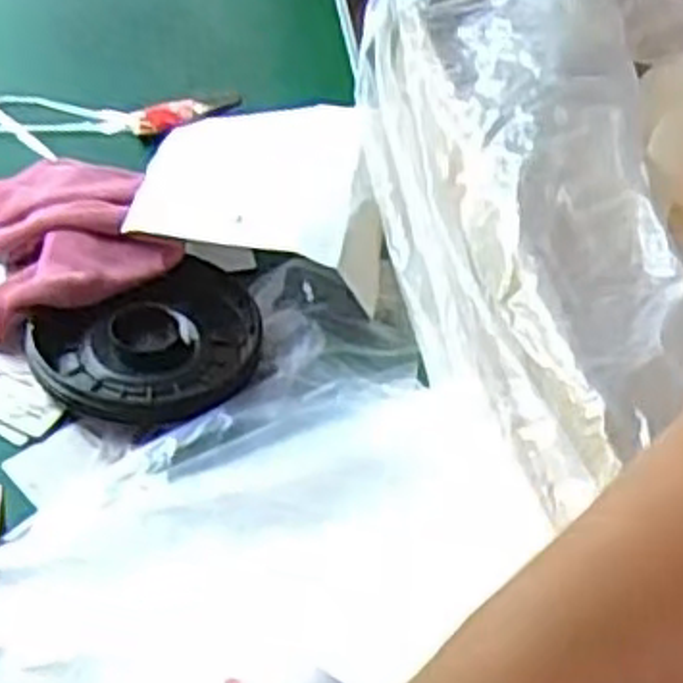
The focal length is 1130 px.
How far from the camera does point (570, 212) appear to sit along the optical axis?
2.197 feet

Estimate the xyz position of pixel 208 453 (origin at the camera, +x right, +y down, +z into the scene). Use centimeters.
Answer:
(-7.5, 6.3, 63.6)

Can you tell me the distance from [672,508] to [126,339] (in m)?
0.46

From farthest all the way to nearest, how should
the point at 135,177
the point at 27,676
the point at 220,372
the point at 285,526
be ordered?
1. the point at 135,177
2. the point at 220,372
3. the point at 285,526
4. the point at 27,676

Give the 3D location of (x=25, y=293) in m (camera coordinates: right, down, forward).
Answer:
(-0.195, -0.030, 0.691)

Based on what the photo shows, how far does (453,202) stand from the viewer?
26.58 inches

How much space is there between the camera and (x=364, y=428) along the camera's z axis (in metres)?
0.66

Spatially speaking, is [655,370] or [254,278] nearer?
[655,370]

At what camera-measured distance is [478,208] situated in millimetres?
657

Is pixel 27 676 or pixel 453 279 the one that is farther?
pixel 453 279

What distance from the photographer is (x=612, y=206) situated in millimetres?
664

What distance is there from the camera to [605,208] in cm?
66.5

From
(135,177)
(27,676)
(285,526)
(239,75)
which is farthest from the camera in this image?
(239,75)

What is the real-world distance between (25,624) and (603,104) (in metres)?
0.46

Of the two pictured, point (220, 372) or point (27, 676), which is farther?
point (220, 372)

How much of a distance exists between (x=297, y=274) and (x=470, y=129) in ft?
0.49

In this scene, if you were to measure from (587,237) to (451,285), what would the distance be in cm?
9.0

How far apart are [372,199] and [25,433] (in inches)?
11.44

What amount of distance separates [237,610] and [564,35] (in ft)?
1.38

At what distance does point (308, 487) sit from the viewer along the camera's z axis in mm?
631

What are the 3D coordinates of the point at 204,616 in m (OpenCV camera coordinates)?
(-0.069, 0.140, 0.569)

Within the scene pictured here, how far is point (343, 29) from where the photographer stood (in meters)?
1.03

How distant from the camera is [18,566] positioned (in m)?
0.58
